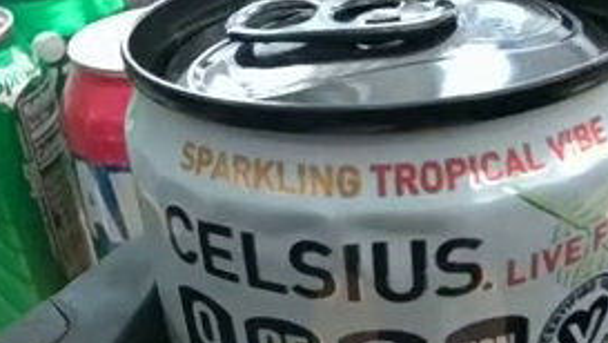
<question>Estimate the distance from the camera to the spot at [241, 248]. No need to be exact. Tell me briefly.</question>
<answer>Roughly 64 millimetres.</answer>
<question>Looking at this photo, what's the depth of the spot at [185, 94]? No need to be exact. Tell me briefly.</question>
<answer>Depth: 62 millimetres.</answer>
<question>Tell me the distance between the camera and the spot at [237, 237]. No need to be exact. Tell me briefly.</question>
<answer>64 millimetres from the camera.</answer>
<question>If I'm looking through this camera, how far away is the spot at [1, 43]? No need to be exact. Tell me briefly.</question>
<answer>Maybe 208 millimetres.</answer>
